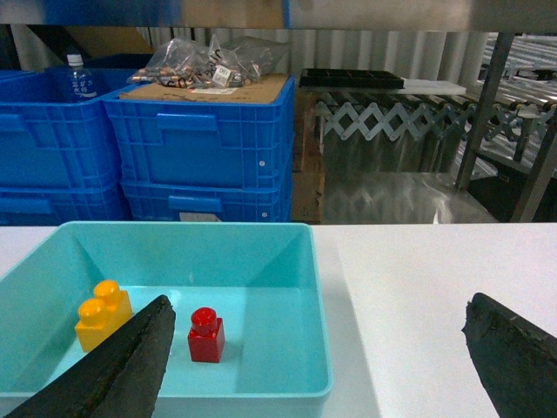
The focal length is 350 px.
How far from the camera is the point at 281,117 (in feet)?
2.11

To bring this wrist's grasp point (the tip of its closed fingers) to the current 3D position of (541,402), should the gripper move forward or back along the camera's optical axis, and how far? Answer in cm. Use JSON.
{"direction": "back", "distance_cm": 2.7}

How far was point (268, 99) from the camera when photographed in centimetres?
67.8

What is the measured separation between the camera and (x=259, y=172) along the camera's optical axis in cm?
64.2

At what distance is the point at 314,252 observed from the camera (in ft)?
1.28

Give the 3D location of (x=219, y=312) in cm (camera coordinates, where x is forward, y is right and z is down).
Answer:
(43.9, -8.0, 11.9)

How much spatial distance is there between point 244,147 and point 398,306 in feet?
1.19

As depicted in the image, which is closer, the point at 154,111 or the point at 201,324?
the point at 201,324

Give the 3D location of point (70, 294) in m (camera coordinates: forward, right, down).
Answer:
(0.434, -0.264, 0.096)

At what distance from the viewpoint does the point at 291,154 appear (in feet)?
3.04

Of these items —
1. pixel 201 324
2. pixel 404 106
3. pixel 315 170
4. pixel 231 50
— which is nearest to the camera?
pixel 201 324

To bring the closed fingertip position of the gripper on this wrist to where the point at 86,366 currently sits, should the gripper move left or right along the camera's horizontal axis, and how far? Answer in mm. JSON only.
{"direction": "left", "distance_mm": 49}

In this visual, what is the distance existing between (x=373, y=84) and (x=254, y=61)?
874 mm

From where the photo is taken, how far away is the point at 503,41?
1.13 m

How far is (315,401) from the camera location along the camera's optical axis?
0.793ft

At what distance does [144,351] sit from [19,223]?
768mm

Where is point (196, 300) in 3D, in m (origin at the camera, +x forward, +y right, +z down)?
(0.456, -0.113, 0.108)

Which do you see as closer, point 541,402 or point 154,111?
point 541,402

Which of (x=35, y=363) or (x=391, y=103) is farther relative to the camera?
(x=391, y=103)

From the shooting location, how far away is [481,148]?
1601mm

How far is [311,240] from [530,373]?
0.34m

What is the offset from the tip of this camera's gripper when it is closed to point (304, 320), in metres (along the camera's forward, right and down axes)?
(0.323, 0.016, 0.102)

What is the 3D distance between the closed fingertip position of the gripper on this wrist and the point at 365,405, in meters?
0.30

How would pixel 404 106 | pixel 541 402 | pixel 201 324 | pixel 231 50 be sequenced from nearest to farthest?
pixel 541 402 < pixel 201 324 < pixel 231 50 < pixel 404 106

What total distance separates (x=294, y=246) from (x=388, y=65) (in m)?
1.86

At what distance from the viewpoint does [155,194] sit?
0.68m

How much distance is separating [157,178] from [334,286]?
0.40m
